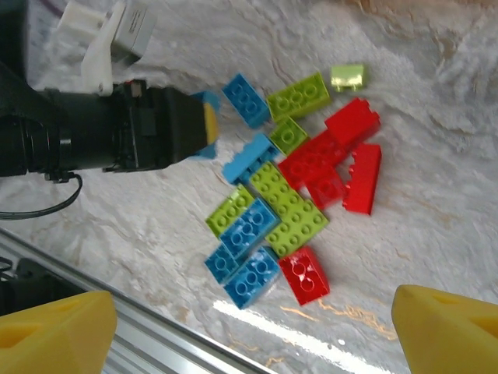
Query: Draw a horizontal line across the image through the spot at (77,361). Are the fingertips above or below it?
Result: In the image, the fingertips are above the spot at (77,361).
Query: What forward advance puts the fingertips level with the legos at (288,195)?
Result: Something like 0.219 meters.
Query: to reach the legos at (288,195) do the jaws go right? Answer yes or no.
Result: Yes.
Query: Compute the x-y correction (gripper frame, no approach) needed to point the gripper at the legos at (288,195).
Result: Move 0.040 meters to the right and 0.073 meters down.
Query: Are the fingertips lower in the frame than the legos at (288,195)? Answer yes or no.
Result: Yes.
